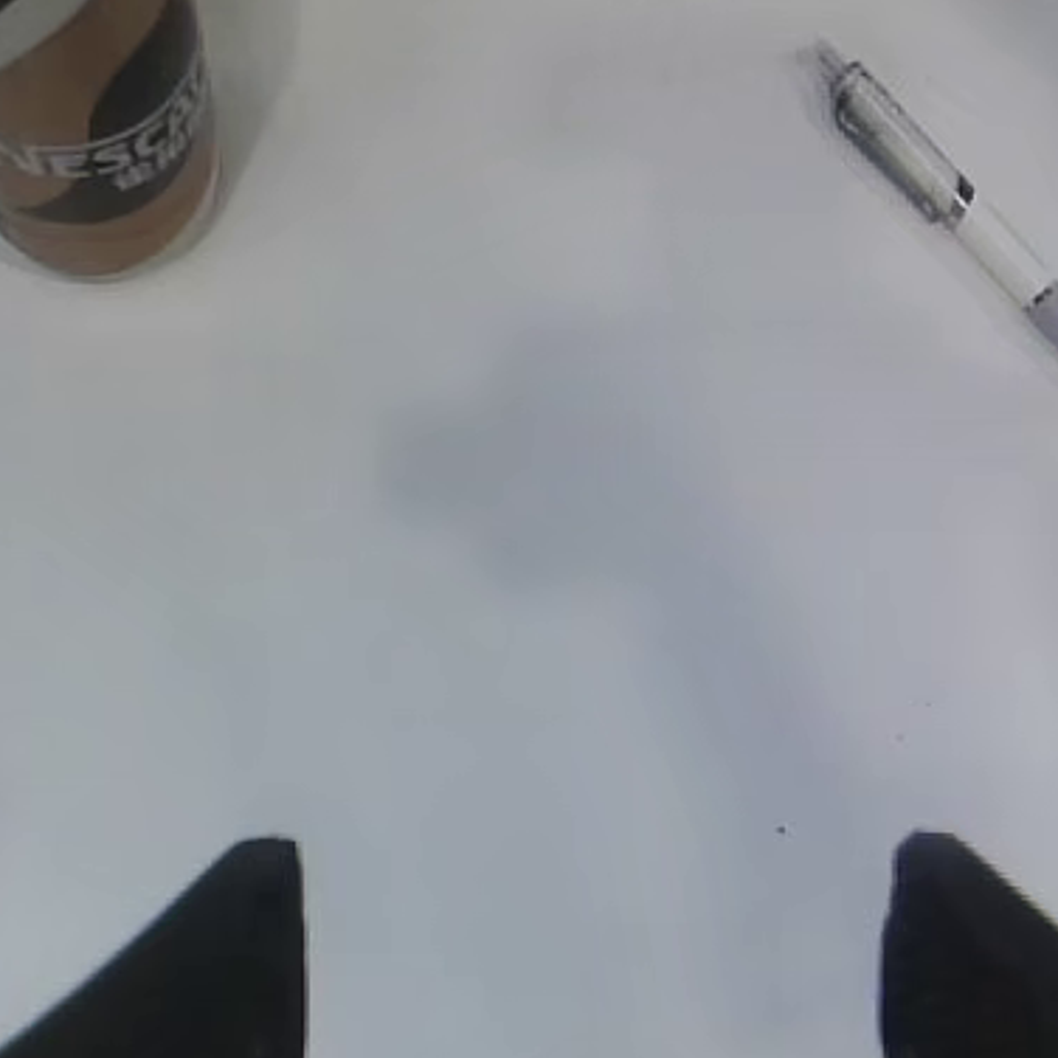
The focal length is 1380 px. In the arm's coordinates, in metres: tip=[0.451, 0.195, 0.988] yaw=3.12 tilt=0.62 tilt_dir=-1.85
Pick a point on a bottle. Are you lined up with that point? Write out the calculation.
Bottle: pixel (54, 52)
Where the gripper would land, going straight down: (414, 907)
Gap right in the picture ~ -0.079 m
Gap up in the picture ~ 0.154 m
Picture right, in the arm's axes = (cos(yaw), sin(yaw)) = (cos(3.12), sin(3.12)) = (-1.000, 0.022)
Picture up, in the arm's axes = (-sin(yaw), cos(yaw)) = (-0.022, -1.000)
Move = gap right * picture right + gap up * picture up = -0.079 * (-1.000, 0.022) + 0.154 * (-0.022, -1.000) = (0.076, -0.156) m
Target = tip + move = (0.451, 0.195) + (0.076, -0.156) = (0.527, 0.039) m
Length of the move = sqrt(0.076**2 + (-0.156)**2) = 0.174 m
Lined up (within 0.02 m)? 0.174 >= 0.02, so no
